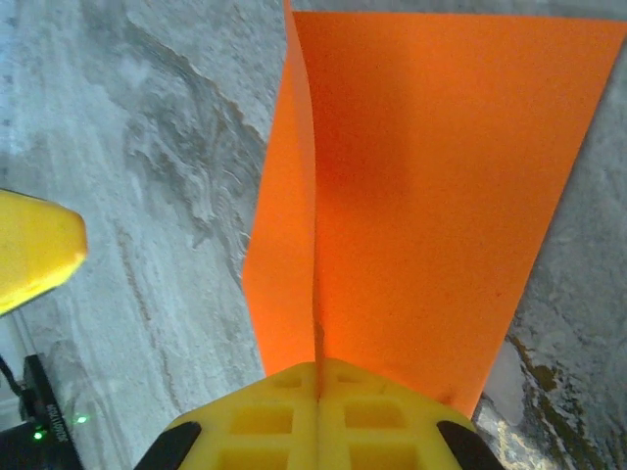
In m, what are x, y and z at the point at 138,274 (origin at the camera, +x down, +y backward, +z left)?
(0.023, -0.223, 0.103)

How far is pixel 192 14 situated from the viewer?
172 millimetres

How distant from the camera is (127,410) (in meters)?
0.245

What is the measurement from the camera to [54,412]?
1.160 feet

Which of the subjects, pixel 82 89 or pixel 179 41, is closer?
pixel 179 41

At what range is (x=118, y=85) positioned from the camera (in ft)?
0.755

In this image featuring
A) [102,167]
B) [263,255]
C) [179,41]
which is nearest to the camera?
[263,255]

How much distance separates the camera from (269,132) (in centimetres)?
14.2

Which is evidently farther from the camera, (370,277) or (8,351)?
(8,351)

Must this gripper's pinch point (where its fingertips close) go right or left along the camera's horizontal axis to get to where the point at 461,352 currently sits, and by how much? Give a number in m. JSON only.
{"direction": "right", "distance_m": 0.036}

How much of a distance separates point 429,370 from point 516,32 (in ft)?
0.275

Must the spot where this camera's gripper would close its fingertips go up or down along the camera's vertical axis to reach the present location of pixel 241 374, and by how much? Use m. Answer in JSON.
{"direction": "down", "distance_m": 0.023}

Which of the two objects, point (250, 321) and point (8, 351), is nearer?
point (250, 321)

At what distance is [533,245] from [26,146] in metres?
0.467

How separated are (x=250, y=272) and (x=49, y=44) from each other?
1.031 feet

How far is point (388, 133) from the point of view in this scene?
0.343ft

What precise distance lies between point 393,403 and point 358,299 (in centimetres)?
4.6

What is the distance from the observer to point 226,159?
0.160 m

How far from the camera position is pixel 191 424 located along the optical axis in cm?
6.3

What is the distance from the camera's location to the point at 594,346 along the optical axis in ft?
0.259

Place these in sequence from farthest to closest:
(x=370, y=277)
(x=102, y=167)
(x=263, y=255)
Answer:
(x=102, y=167)
(x=263, y=255)
(x=370, y=277)

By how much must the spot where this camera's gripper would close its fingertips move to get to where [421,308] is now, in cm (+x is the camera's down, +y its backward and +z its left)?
(-1.6, -0.9, -2.7)

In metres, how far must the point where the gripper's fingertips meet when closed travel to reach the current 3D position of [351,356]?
0.025

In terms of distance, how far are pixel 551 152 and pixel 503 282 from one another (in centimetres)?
3.1

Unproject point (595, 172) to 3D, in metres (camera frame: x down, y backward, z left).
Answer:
(-0.013, -0.077, -0.057)

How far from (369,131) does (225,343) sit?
0.365 feet

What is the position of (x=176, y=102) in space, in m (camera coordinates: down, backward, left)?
(-0.065, -0.185, 0.067)
